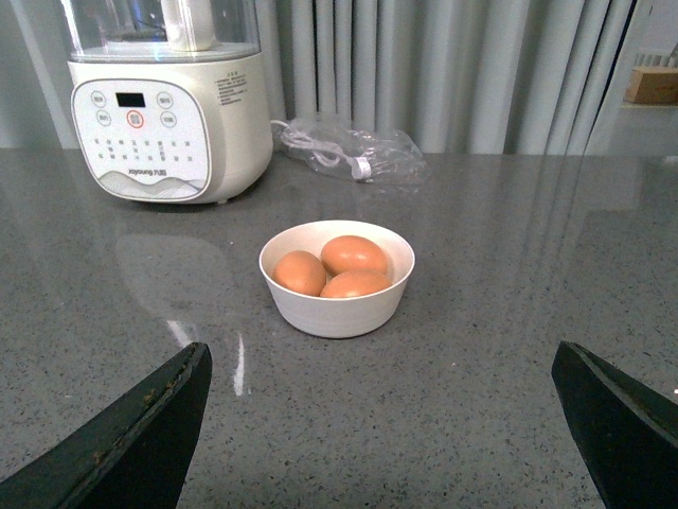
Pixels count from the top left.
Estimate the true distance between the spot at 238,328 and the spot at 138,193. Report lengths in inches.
10.1
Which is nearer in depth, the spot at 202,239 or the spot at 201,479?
spot at 201,479
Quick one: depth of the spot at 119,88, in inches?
16.7
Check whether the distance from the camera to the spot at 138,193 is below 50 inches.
yes
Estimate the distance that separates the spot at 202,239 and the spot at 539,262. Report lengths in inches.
13.4
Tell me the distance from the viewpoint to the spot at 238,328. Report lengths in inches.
12.6
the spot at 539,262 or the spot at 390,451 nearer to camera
spot at 390,451
